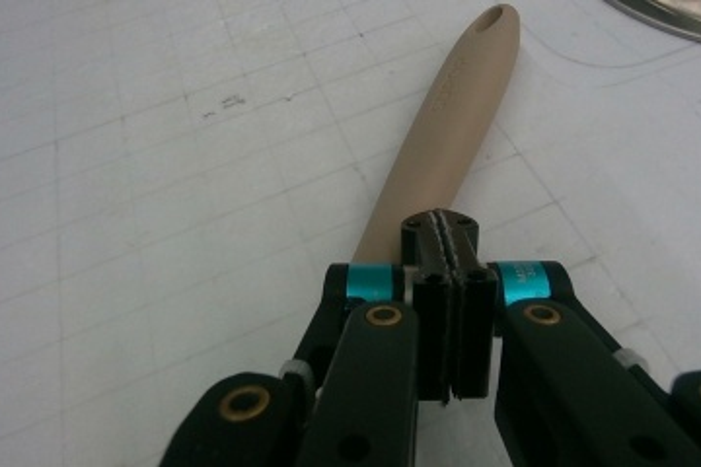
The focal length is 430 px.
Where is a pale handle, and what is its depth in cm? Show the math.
Pixel: (452, 121)
Endpoints: (414, 125), (475, 155)
Span in the image = √((475 - 414)² + (155 - 125)²) = 68 px
Real span ≈ 1.7 cm
Depth = focal length · real span / span in the image = 430 · 1.7 / 68 = 10.8 cm
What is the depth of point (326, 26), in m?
0.170
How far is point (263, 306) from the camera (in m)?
0.115
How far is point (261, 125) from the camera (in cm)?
14.7
